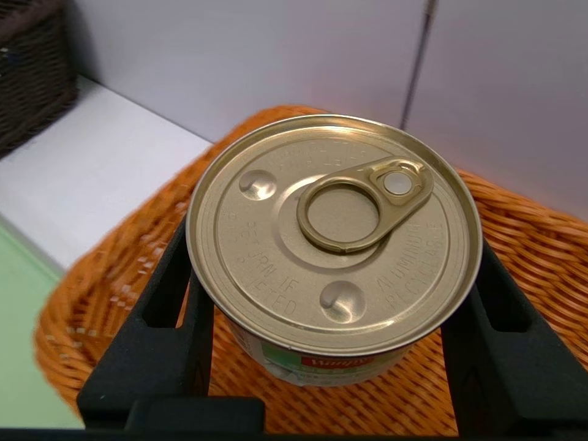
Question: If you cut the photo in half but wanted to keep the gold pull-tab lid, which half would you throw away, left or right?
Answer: left

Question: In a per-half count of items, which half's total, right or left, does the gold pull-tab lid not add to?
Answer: left

